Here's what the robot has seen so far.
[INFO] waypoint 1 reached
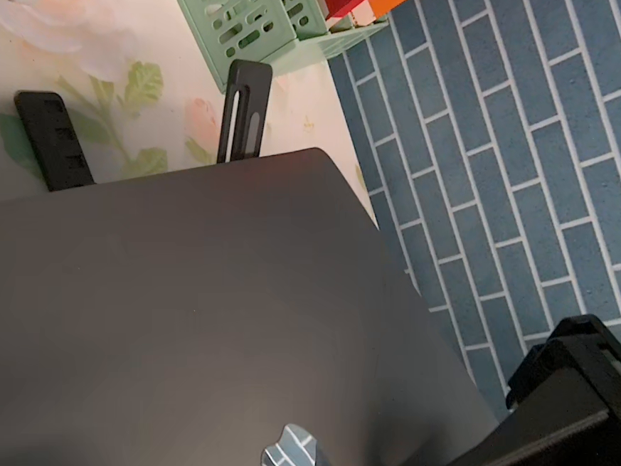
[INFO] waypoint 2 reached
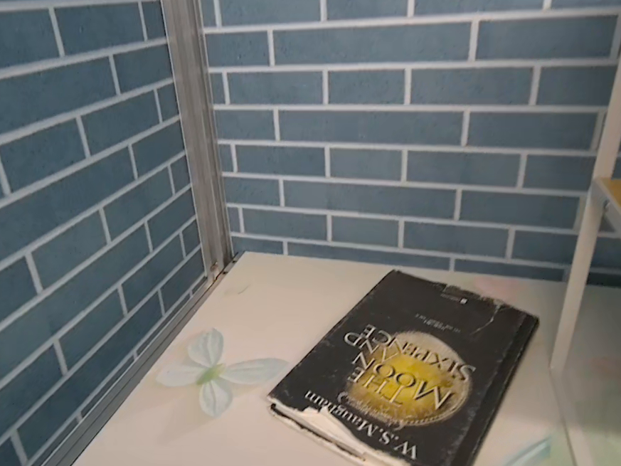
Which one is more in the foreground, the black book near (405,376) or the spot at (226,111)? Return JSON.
{"result": "black book near (405,376)"}
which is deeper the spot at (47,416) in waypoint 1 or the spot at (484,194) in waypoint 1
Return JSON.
{"result": "spot at (484,194) in waypoint 1"}
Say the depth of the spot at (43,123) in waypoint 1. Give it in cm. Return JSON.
{"result_cm": 27.8}
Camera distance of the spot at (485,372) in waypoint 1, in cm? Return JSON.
{"result_cm": 68.9}
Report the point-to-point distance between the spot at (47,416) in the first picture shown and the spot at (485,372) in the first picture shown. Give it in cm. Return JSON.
{"result_cm": 67.6}
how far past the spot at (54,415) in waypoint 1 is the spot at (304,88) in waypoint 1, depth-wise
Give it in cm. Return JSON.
{"result_cm": 49.4}
